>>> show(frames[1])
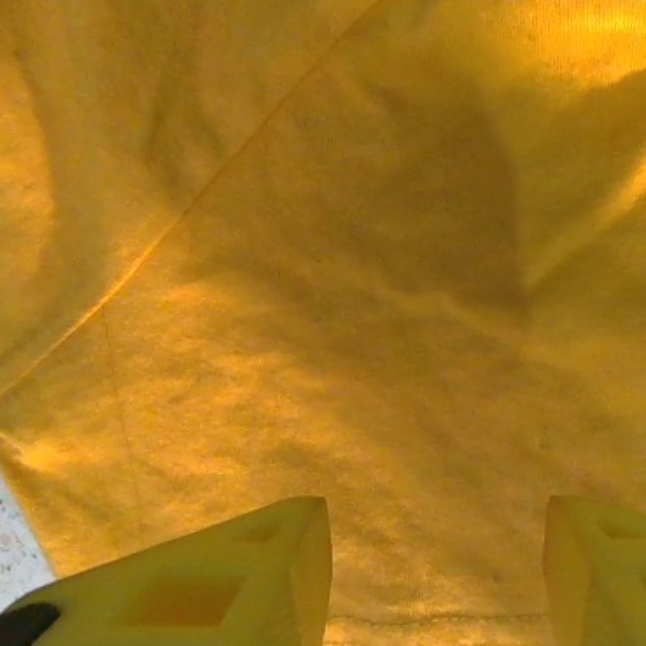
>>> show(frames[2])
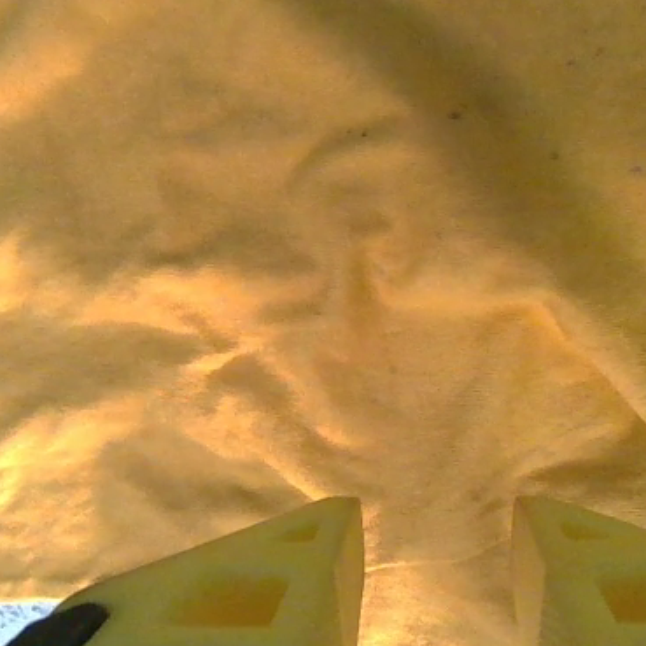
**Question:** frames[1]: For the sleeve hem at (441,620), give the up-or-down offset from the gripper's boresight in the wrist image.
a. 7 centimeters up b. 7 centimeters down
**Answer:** b. 7 centimeters down

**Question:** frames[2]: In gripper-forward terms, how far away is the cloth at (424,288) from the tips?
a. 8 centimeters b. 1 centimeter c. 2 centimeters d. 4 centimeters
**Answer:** a. 8 centimeters

